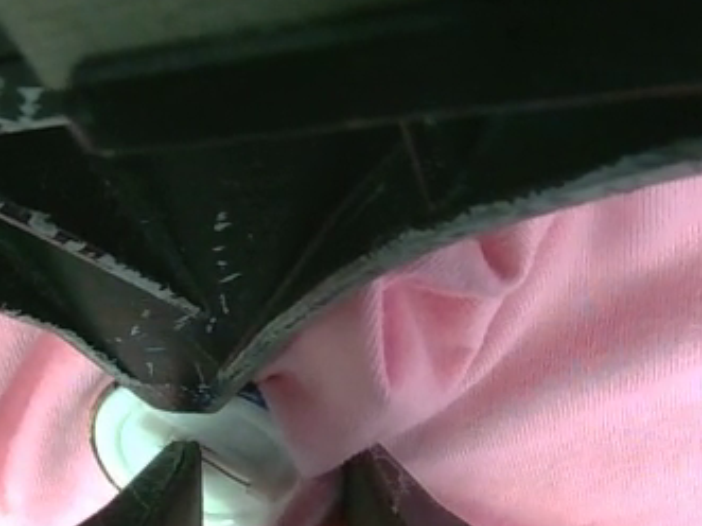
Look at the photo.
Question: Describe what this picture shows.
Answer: A scuffed black gripper is close up against wrinkled pink fabric, with a pale, rounded object partly visible at the lower left.

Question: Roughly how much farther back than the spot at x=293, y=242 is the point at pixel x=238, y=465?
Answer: 0.06 metres.

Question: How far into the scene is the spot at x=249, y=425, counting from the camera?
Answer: 0.14 metres.

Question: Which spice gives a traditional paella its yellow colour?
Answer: Saffron

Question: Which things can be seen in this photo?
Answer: Pink fabric, a pale round object, black gripper parts

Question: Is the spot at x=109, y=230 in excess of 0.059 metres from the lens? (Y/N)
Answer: Y.

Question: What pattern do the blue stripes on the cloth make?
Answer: None; the cloth is plain pink, without blue stripes

